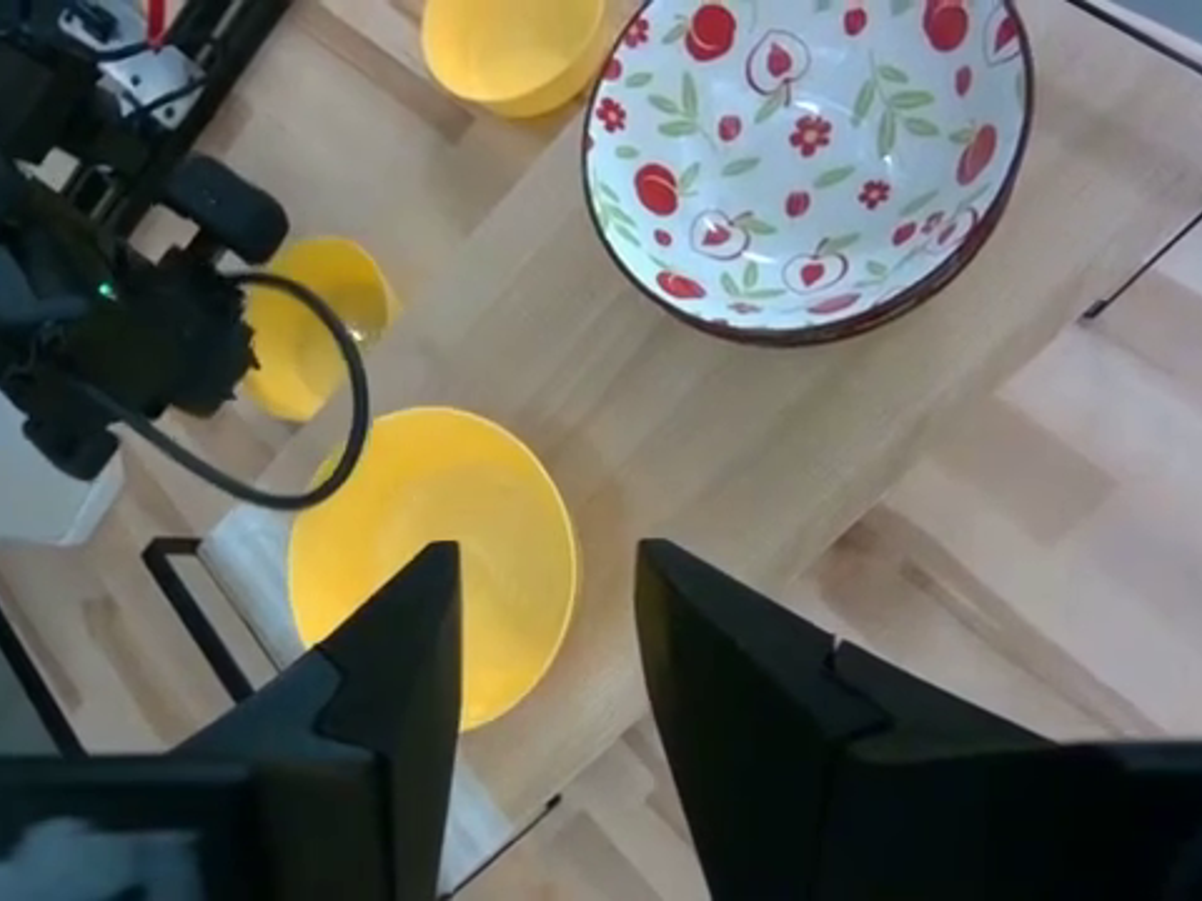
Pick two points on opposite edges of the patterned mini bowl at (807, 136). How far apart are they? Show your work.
Real size ≈ 11.6 cm
Edges: (584, 172), (1015, 172)
Apparent size = 1015 − 584 = 431 px
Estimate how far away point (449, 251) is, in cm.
53.4
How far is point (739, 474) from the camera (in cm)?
30.3
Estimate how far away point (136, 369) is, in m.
0.38
